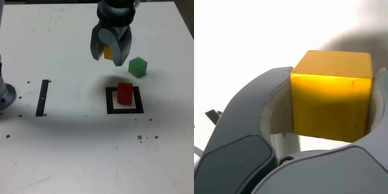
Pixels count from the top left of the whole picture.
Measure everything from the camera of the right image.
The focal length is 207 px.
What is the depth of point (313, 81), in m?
0.101
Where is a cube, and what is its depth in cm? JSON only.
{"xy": [332, 94], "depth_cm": 10.1}
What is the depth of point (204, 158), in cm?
6.9
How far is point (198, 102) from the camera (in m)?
0.291
